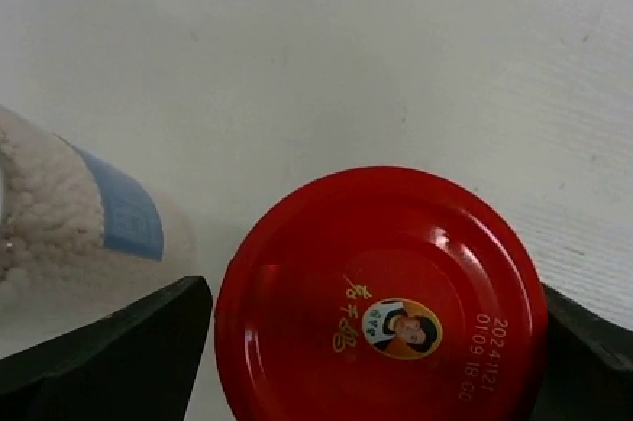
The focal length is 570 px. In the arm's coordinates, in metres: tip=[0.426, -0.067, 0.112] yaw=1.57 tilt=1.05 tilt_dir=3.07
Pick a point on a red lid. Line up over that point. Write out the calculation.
Red lid: pixel (380, 314)
Where the gripper would land: (356, 290)
Gap right in the image: about 0.002 m
Gap up in the image: about -0.007 m
Image right, in the arm's axes = (cos(yaw), sin(yaw)) = (cos(1.57), sin(1.57)) = (0.001, 1.000)
Image up, in the arm's axes = (-sin(yaw), cos(yaw)) = (-1.000, 0.001)
Move = gap right * image right + gap up * image up = 0.002 * (0.001, 1.000) + (-0.007) * (-1.000, 0.001) = (0.007, 0.002) m
New position = tip + move = (0.426, -0.067) + (0.007, 0.002) = (0.433, -0.065) m
Distance to move = sqrt(0.007^2 + 0.002^2) = 0.007 m
Lined up already (within 0.02 m)? 0.007 < 0.02, so yes
